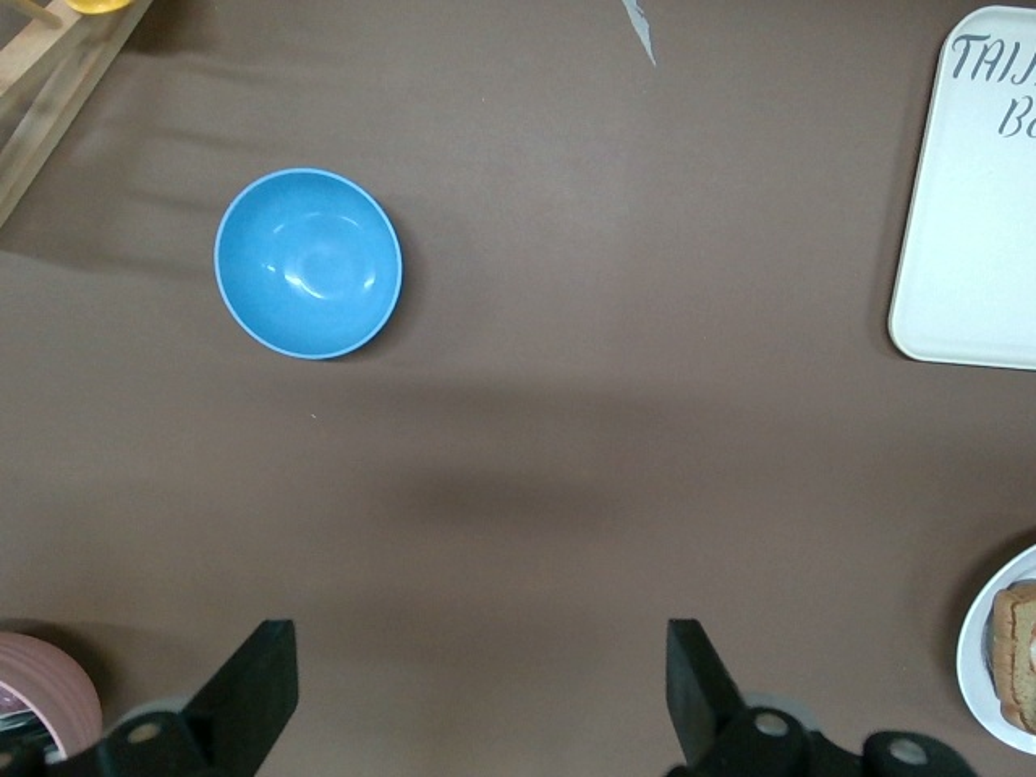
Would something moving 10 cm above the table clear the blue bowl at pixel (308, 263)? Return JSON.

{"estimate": true}

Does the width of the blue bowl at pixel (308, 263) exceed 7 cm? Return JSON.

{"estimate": true}

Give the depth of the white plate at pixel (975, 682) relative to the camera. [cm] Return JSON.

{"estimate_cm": 55.3}

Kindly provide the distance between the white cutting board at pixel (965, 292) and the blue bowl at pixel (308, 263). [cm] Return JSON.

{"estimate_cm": 53.0}

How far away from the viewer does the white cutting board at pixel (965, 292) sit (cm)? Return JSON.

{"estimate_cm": 50.7}

